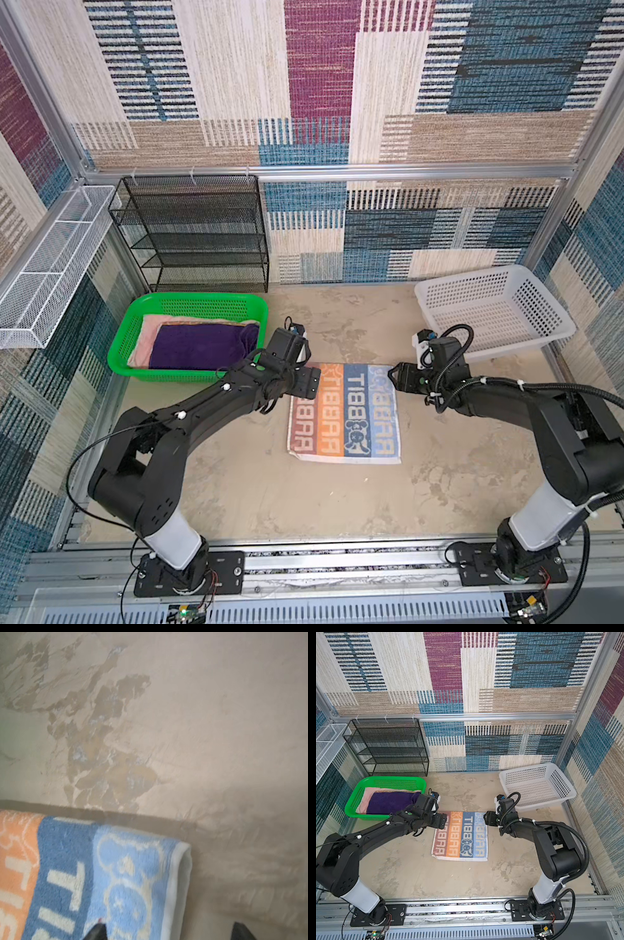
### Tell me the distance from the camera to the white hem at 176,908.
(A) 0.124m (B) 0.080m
(A)

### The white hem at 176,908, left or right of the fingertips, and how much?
0.005m right

